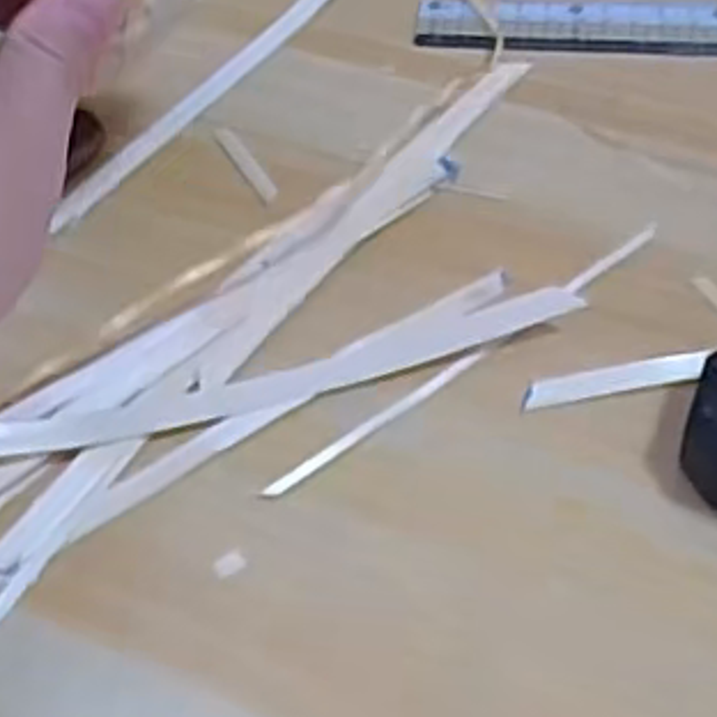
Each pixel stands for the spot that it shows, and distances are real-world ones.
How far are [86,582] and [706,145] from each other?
0.752 feet

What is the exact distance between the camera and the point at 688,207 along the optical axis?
385 millimetres

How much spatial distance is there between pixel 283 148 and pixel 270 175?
13 mm

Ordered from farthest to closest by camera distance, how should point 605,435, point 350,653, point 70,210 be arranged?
point 70,210 → point 605,435 → point 350,653

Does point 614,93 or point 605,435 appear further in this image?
point 614,93

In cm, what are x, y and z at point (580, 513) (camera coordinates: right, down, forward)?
(5.4, 3.7, 31.4)

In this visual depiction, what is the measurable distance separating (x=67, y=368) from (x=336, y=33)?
174 mm

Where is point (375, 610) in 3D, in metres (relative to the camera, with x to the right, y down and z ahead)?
(0.004, 0.058, 0.300)

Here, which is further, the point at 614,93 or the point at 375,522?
the point at 614,93

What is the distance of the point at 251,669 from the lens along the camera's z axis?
0.292m

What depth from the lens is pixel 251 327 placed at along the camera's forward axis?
356 millimetres

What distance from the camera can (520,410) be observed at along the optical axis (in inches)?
13.32

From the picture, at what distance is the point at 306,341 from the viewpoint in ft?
1.166

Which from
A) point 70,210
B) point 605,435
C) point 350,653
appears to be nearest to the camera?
point 350,653

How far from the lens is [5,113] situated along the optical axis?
28.9 centimetres

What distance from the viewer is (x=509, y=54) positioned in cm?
43.7

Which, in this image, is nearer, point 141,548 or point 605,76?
point 141,548

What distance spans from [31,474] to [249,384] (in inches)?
2.38

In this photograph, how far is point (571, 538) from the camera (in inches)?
12.18

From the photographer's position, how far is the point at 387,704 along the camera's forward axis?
283 mm

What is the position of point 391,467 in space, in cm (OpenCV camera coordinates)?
(0.8, 2.8, 32.8)

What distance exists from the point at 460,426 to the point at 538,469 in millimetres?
24

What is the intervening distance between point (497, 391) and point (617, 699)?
0.092 m
